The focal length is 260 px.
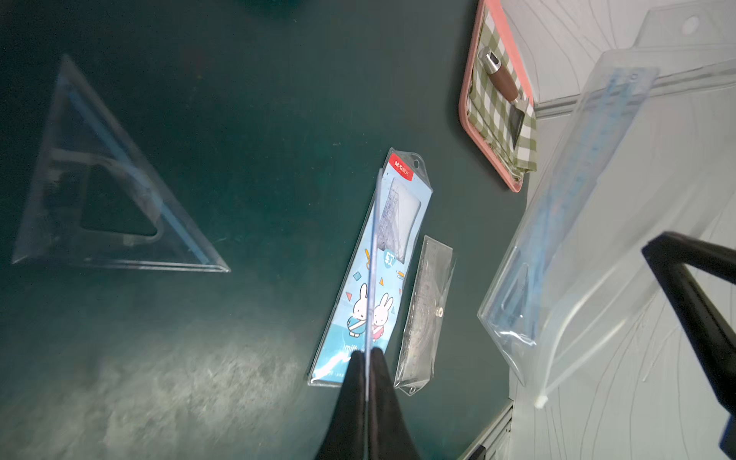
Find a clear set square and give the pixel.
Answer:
(112, 192)

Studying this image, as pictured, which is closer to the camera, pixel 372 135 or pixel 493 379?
pixel 372 135

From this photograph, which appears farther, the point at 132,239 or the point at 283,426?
the point at 283,426

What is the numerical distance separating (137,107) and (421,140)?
0.852 feet

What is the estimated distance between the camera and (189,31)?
145mm

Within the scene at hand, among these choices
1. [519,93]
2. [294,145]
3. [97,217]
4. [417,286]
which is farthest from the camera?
[519,93]

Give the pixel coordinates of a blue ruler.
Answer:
(597,160)

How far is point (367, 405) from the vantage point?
8.0cm

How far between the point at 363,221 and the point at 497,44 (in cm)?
38.3

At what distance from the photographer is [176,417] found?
15.3cm

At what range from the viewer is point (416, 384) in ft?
1.088

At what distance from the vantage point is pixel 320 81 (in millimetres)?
207

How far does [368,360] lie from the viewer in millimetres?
89

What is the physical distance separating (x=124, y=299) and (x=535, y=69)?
2.517 ft

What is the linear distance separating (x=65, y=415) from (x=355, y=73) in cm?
27.3

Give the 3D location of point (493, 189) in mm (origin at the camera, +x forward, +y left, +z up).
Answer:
(484, -245, 57)

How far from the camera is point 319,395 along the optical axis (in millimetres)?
225

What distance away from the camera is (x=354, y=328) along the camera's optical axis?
0.241 m

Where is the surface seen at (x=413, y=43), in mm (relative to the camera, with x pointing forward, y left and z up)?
(289, -56, 187)
